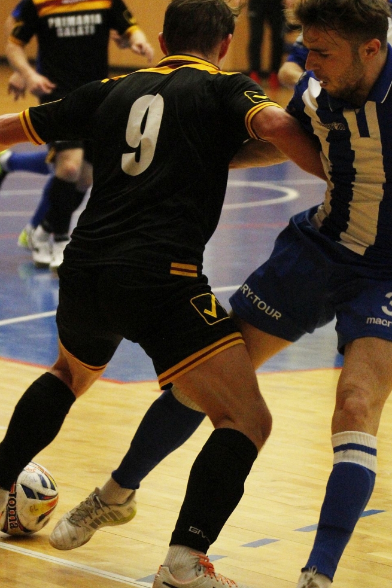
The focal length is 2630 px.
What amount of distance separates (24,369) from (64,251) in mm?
4721

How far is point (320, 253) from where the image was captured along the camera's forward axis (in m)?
7.34

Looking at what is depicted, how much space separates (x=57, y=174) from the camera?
1695 cm

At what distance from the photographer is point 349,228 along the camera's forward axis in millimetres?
7291

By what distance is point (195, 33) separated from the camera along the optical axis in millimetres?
7232

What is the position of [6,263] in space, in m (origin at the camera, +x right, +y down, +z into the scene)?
(-1.25, -0.20, 17.37)

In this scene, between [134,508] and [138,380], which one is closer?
[134,508]

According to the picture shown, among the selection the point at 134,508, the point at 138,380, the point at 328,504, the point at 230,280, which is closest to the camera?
the point at 328,504

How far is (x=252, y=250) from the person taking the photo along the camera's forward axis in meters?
17.7

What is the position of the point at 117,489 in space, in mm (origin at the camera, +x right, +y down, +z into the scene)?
(-233, 579, 7809)

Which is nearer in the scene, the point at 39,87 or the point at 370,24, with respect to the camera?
the point at 370,24

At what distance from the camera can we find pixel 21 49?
17.4m

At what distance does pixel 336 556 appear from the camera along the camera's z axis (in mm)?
6657

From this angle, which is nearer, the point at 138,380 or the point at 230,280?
the point at 138,380

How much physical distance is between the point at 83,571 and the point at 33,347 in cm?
552

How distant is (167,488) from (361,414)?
2387mm

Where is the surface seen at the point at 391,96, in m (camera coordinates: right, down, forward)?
(0.51, -0.52, 6.92)

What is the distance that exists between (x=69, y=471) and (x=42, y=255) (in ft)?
25.8

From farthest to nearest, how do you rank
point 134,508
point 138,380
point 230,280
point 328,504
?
1. point 230,280
2. point 138,380
3. point 134,508
4. point 328,504

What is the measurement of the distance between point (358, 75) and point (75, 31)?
10.7 metres

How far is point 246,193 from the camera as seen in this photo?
75.7ft

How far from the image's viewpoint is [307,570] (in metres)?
6.67

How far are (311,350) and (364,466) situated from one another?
6360 mm
